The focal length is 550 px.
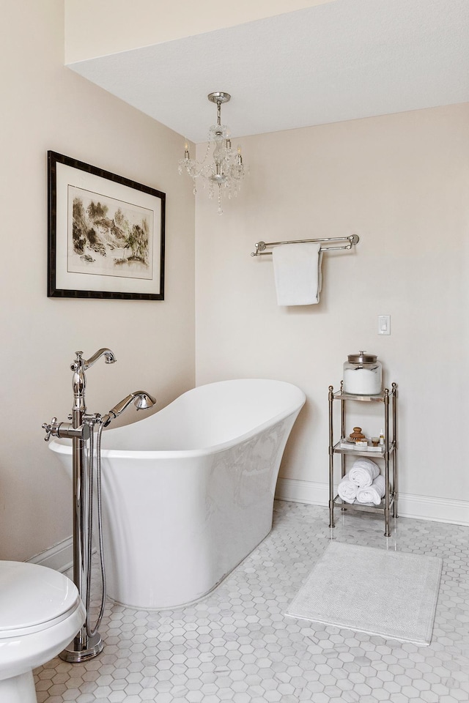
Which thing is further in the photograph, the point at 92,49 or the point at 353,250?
the point at 353,250

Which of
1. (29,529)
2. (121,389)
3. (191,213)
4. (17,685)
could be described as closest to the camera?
(17,685)

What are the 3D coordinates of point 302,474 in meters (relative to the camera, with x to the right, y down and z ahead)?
(0.42, 0.77, 3.44)

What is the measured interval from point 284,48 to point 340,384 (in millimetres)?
1834

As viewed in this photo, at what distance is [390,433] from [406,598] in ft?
3.66

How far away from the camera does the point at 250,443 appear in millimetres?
2404

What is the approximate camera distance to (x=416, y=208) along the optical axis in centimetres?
309

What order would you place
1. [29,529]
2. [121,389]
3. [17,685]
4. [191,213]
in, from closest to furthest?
[17,685], [29,529], [121,389], [191,213]

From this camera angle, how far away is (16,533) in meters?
2.30

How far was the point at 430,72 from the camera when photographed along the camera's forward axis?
258 centimetres

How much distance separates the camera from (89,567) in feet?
6.36

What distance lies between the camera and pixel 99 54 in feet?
7.94

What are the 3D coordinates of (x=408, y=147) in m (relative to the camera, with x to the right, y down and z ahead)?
(0.98, -1.15, 3.10)

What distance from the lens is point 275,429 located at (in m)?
2.66

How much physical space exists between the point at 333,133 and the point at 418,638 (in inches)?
105

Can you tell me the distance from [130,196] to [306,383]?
4.95 feet

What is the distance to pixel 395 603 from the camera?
7.28 ft

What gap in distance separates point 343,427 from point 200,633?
5.06 ft

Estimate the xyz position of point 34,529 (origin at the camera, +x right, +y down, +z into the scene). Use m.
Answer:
(-0.87, 0.78, 2.40)

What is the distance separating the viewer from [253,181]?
11.5 feet

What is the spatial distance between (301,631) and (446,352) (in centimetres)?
172

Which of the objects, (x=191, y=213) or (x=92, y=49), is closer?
(x=92, y=49)
